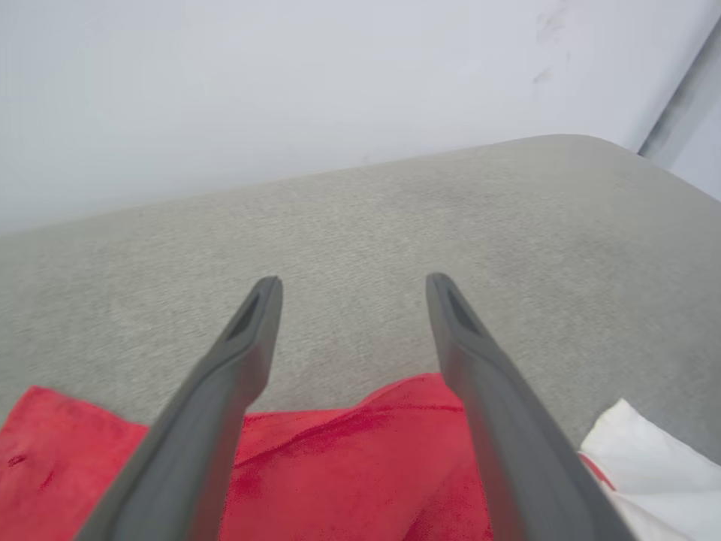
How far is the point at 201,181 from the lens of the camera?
0.512m

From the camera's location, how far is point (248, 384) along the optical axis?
0.263ft

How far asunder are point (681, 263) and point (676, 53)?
803 mm

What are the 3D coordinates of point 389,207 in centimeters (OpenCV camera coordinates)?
(2.7, -6.0, 34.5)

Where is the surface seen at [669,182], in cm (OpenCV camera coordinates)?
(38.6, -10.9, 43.3)

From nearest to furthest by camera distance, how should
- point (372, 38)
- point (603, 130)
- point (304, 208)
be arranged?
point (304, 208) → point (372, 38) → point (603, 130)

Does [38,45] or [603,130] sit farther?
[603,130]

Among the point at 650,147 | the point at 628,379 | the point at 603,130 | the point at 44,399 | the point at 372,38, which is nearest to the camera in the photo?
the point at 44,399

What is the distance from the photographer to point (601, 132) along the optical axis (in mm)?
851

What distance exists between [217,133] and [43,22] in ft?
0.640

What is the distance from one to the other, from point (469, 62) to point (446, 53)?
51mm

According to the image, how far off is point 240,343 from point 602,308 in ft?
0.913

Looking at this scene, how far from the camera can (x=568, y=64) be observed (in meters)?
0.660

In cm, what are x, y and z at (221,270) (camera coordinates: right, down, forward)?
(-10.2, 0.0, 27.2)

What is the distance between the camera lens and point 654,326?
25.9cm

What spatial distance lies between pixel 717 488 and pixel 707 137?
107.5 centimetres

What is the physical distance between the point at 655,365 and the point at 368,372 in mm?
192

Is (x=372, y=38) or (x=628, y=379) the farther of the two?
(x=372, y=38)

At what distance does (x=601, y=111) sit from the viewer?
79.2 centimetres

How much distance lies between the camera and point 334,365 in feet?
0.724

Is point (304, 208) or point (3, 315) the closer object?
point (3, 315)

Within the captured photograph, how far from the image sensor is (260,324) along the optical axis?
3.41 inches

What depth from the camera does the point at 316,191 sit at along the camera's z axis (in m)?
0.370
